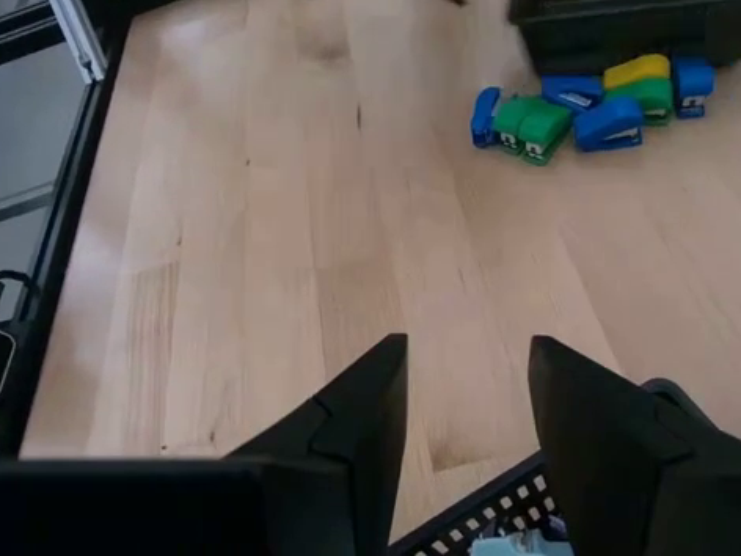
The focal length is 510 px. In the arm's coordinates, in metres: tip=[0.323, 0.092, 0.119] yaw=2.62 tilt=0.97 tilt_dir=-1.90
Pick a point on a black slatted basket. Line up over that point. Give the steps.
Black slatted basket: pixel (514, 501)
Where the gripper would land: (532, 481)
Offset right in the image ≈ -0.004 m
Offset up in the image ≈ -0.015 m
Image right, in the arm's axes = (cos(yaw), sin(yaw)) = (cos(2.62), sin(2.62)) = (-0.867, 0.498)
Image up, in the arm's axes = (-sin(yaw), cos(yaw)) = (-0.498, -0.867)
Move = offset right * image right + offset up * image up = -0.004 * (-0.867, 0.498) + (-0.015) * (-0.498, -0.867) = (0.011, 0.011) m
New position = tip + move = (0.323, 0.092) + (0.011, 0.011) = (0.334, 0.103) m
Length of the move = sqrt(0.011^2 + 0.011^2) = 0.016 m
Lined up before moving (within 0.02 m)? 0.016 < 0.02, so yes
